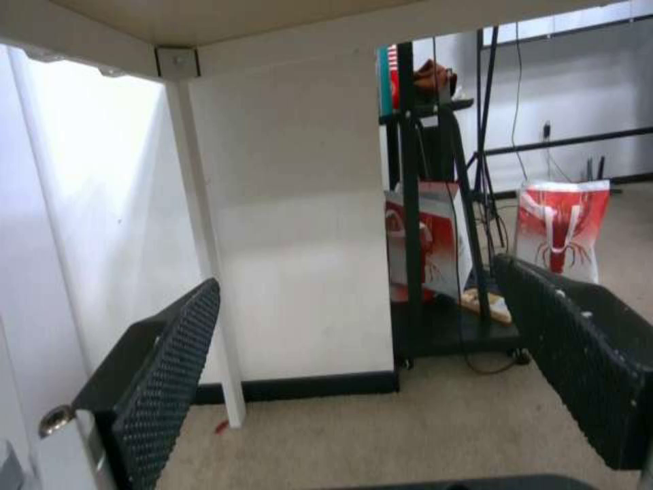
For this image, determine the depth of pixel column 579, row 252. Tell me briefly. 1.298 m from the camera.
What's the straight distance from pixel column 441, row 356 over to pixel column 430, row 137? Tell me briefly. 0.552 m
Is pixel column 443, row 455 in excess of 1.3 m from the lens? nope
Estimate depth: pixel column 430, row 137. Tell me briefly. Around 1.146 m.
Looking at this photo, what's the depth of pixel column 610, row 234? Tell me briefly. Roughly 1.816 m.
